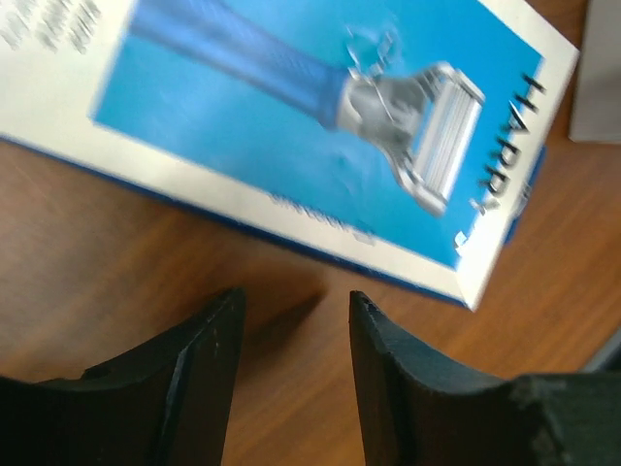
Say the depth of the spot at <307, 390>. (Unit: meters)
0.173 m
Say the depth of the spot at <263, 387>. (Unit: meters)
0.164 m
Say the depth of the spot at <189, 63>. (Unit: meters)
0.103 m
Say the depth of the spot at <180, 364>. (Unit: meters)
0.079 m
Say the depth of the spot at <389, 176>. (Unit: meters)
0.130 m
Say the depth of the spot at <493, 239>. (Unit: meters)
0.153 m
